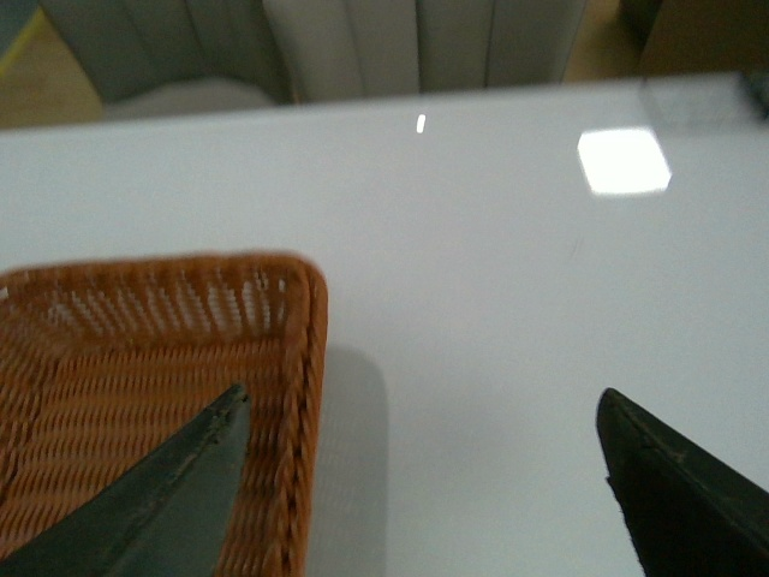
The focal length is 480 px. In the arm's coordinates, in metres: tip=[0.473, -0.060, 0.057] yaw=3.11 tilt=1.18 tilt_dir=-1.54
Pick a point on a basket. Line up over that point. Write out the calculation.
Basket: at (118, 349)
Where the gripper would land: (447, 558)
Offset right in the image ≈ -0.225 m
Offset up in the image ≈ 0.131 m
Image right, in the arm's axes = (cos(yaw), sin(yaw)) = (cos(3.11), sin(3.11)) = (-1.000, 0.032)
Image up, in the arm's axes = (-sin(yaw), cos(yaw)) = (-0.032, -1.000)
Move = offset right × image right + offset up × image up = -0.225 × (-1.000, 0.032) + 0.131 × (-0.032, -1.000) = (0.221, -0.138) m
Target = tip + move = (0.473, -0.060) + (0.221, -0.138) = (0.694, -0.198) m
Length of the move = √(0.221² + (-0.138)²) = 0.261 m
Already lined up (within 0.02 m)? 0.261 ≥ 0.02, so no
